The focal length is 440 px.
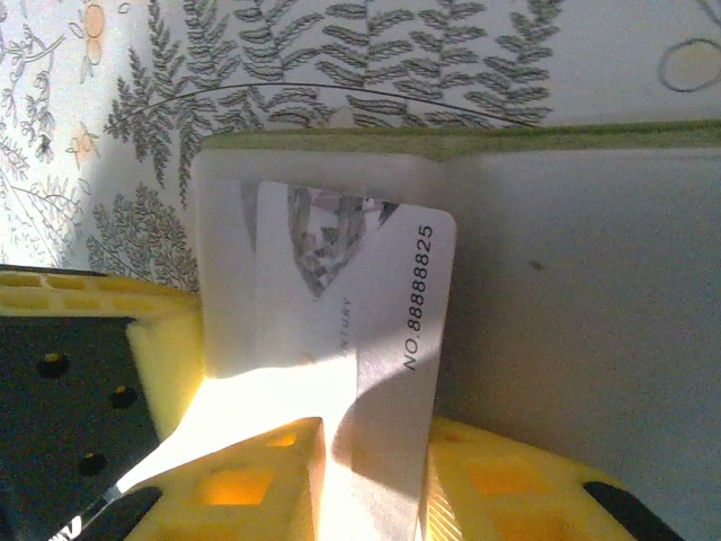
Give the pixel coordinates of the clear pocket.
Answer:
[225, 248]

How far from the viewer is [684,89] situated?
70 millimetres

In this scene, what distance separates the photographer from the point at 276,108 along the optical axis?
4.56 inches

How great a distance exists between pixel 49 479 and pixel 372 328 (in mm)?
81

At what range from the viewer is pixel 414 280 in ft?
0.25

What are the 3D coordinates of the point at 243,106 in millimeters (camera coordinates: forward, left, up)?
(122, 33, 46)

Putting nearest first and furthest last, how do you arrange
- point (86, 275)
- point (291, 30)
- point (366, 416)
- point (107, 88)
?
1. point (366, 416)
2. point (291, 30)
3. point (86, 275)
4. point (107, 88)

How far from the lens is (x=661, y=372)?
74 millimetres

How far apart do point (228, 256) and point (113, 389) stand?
41 mm

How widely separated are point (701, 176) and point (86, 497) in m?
0.14

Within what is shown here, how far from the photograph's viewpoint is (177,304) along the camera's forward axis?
125mm

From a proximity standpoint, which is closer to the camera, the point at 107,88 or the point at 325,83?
the point at 325,83

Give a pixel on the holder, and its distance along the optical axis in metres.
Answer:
(563, 282), 0.079 metres

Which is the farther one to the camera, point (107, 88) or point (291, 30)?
point (107, 88)

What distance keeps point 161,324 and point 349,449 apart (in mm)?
55

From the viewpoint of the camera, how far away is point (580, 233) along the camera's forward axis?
0.08 m

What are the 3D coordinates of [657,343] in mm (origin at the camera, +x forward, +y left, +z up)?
(73, -49, -12)

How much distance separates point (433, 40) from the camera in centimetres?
9.0

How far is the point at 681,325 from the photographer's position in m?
0.07
